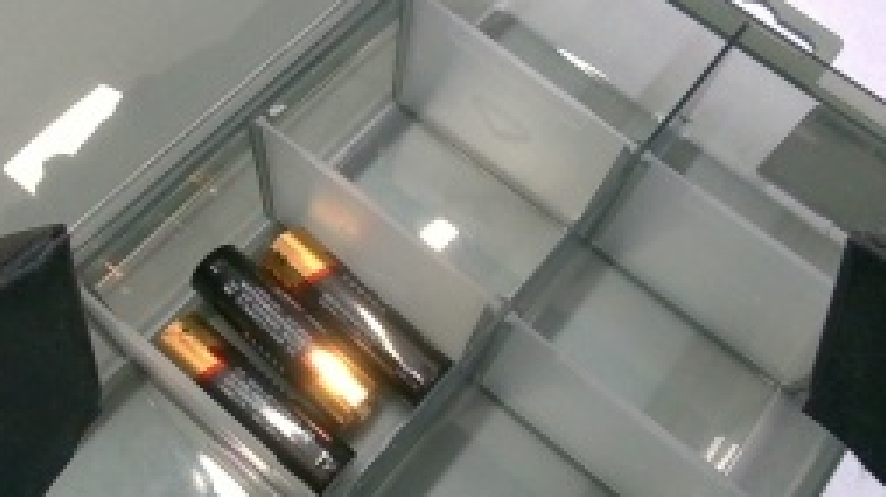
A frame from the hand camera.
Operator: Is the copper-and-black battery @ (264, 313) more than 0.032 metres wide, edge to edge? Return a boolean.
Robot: false
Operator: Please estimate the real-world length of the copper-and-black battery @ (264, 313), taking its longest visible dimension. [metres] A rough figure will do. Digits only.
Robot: 0.05
